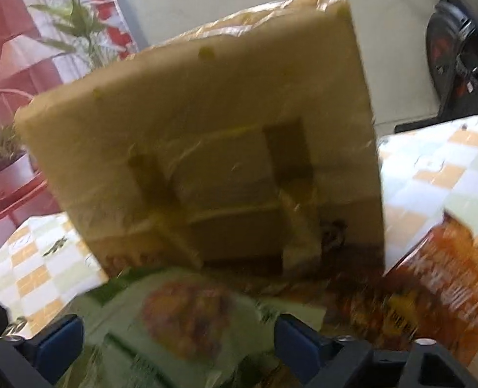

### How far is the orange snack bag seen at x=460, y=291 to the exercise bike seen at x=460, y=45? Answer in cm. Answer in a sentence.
The distance from the orange snack bag seen at x=460, y=291 to the exercise bike seen at x=460, y=45 is 112.4 centimetres.

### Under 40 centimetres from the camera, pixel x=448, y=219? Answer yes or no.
yes

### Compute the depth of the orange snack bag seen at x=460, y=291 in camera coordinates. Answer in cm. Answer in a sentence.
The orange snack bag seen at x=460, y=291 lies at roughly 17.8 centimetres from the camera.

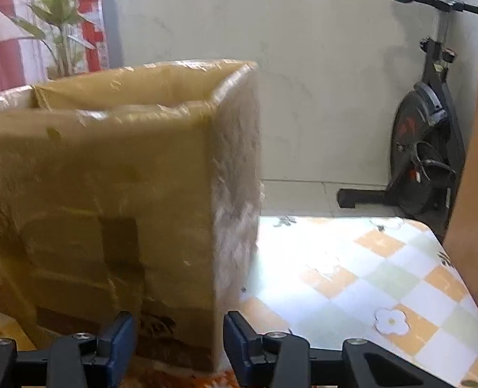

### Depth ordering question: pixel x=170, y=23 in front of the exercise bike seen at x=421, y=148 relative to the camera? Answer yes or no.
no

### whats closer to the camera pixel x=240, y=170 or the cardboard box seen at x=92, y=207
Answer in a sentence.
Between pixel x=240, y=170 and the cardboard box seen at x=92, y=207, the one more in the foreground is the cardboard box seen at x=92, y=207.

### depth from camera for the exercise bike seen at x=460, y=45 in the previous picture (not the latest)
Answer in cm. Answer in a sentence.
The depth of the exercise bike seen at x=460, y=45 in the previous picture (not the latest) is 95.9 centimetres.

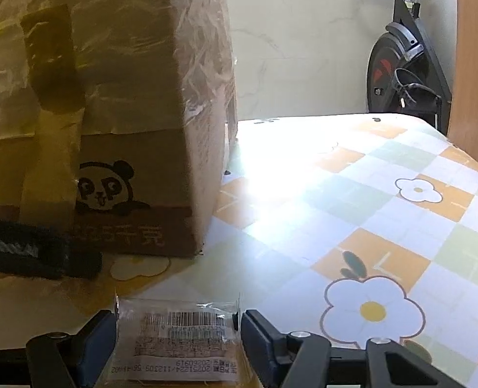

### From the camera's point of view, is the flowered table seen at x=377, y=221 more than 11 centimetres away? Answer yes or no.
yes

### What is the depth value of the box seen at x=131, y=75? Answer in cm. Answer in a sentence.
From the lens, the box seen at x=131, y=75 is about 15.2 centimetres away.

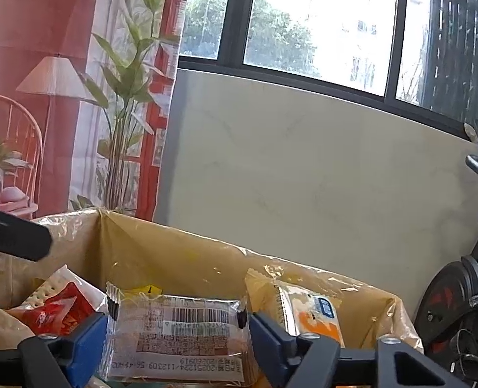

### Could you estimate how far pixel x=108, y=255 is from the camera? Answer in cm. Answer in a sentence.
The picture puts pixel x=108, y=255 at a depth of 31.8 centimetres.

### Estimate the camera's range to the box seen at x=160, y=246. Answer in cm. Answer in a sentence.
In camera coordinates, the box seen at x=160, y=246 has a depth of 30.2 centimetres.

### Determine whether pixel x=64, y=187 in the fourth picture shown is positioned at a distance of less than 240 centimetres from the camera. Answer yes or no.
yes

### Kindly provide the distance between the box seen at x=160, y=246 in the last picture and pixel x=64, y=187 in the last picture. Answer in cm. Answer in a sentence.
The actual distance between the box seen at x=160, y=246 in the last picture and pixel x=64, y=187 in the last picture is close to 87.2 centimetres.

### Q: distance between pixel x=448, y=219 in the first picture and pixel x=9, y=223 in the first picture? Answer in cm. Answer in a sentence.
The actual distance between pixel x=448, y=219 in the first picture and pixel x=9, y=223 in the first picture is close to 110.6 centimetres.

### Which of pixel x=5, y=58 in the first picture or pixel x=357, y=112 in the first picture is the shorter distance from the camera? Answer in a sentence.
Looking at pixel x=5, y=58 in the first picture and pixel x=357, y=112 in the first picture, the camera sits closer to pixel x=357, y=112 in the first picture.

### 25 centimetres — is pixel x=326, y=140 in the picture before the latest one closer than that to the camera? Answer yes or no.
no

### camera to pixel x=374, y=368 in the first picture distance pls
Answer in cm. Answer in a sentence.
From the lens, pixel x=374, y=368 in the first picture is about 8.1 centimetres away.

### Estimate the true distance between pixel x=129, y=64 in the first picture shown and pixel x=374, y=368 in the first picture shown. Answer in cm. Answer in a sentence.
distance from pixel x=129, y=64 in the first picture shown to pixel x=374, y=368 in the first picture shown is roughly 22.2 centimetres

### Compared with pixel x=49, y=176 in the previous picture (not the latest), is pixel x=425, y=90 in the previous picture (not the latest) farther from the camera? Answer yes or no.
yes

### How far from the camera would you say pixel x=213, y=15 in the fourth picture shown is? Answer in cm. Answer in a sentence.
Pixel x=213, y=15 in the fourth picture shown sits 152.6 centimetres from the camera.

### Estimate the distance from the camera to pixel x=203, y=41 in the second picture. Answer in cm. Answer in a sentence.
The distance from the camera to pixel x=203, y=41 in the second picture is 142.8 centimetres.

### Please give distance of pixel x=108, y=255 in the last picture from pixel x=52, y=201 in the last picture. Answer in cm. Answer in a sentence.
The straight-line distance between pixel x=108, y=255 in the last picture and pixel x=52, y=201 in the last picture is 82.8 centimetres.

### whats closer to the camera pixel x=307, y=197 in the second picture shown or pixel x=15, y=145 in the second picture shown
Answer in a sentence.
Comparing pixel x=307, y=197 in the second picture shown and pixel x=15, y=145 in the second picture shown, the smaller distance from the camera belongs to pixel x=15, y=145 in the second picture shown.

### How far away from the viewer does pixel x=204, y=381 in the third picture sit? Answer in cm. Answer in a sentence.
The camera sees pixel x=204, y=381 in the third picture at a depth of 12.1 centimetres.

